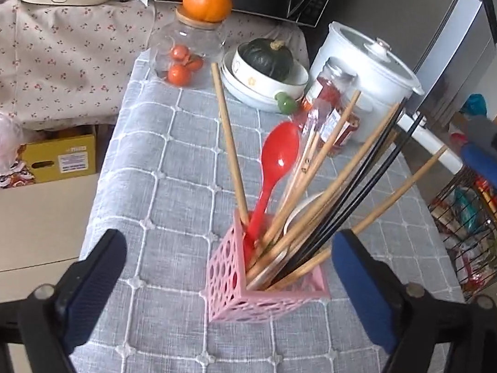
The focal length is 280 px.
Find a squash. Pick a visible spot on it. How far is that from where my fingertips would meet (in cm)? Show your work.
Where the fingertips would meet: at (227, 231), depth ~ 13.1 cm
Squash: at (269, 57), depth ~ 47.5 cm
Ahead = object depth - fingertip depth = 47.5 - 13.1 = 34.4 cm
Right of the fingertips ~ 7.3 cm
Down from the fingertips ~ -21.0 cm
Straight-line distance = sqrt(ahead**2 + right**2 + down**2) = sqrt(34.4**2 + 7.3**2 + (-21.0)**2) = 41.0 cm
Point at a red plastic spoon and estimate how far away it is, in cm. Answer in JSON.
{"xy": [279, 151], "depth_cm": 20.7}
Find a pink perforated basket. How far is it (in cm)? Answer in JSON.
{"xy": [231, 302], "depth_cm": 19.4}
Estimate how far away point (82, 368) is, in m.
0.17
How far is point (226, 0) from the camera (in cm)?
40.0
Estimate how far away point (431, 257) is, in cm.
39.2
